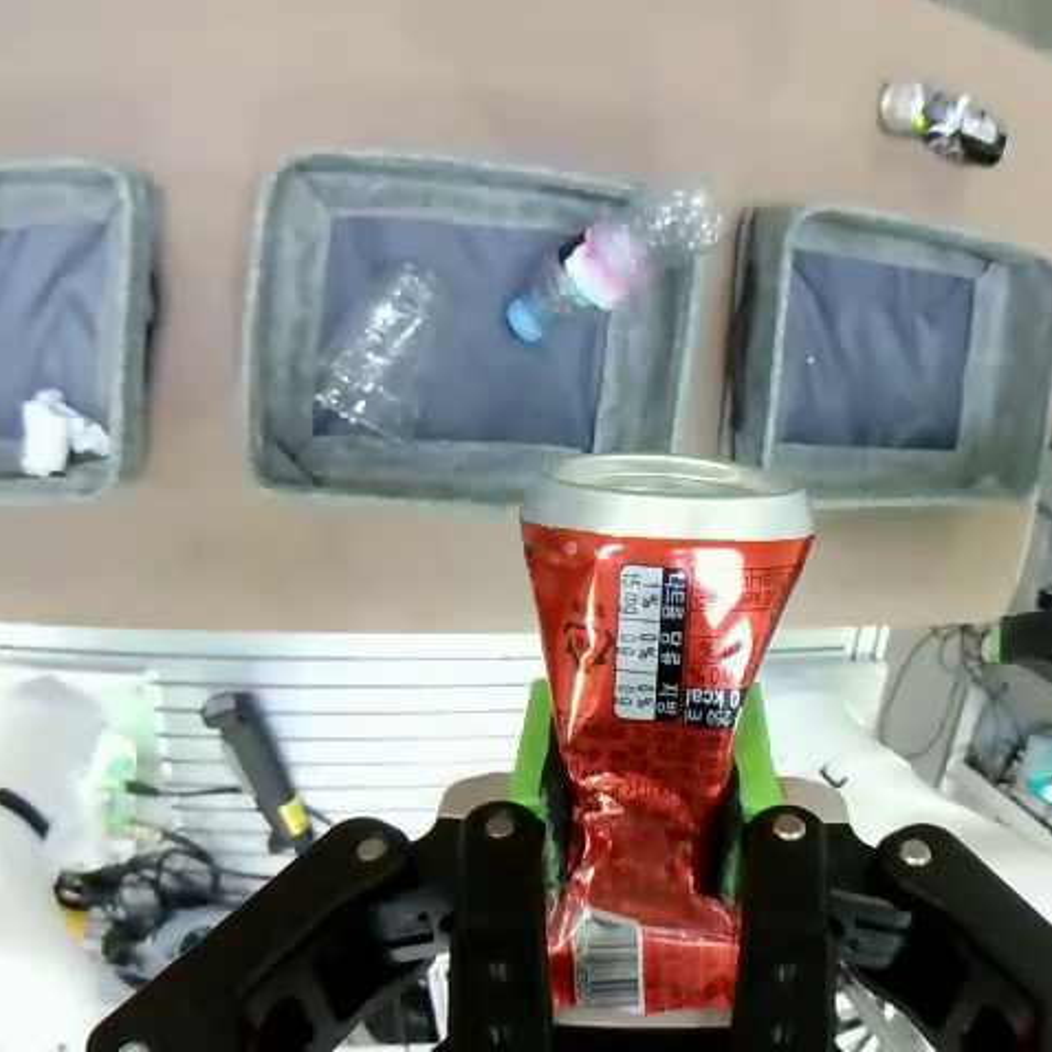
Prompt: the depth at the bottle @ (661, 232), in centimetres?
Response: 45.7 centimetres

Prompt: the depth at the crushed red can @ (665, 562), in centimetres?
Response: 10.7 centimetres

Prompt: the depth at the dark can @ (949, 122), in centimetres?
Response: 56.3 centimetres

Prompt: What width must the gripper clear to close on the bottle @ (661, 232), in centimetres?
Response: 4.8 centimetres

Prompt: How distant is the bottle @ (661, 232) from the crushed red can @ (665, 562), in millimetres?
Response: 397 millimetres

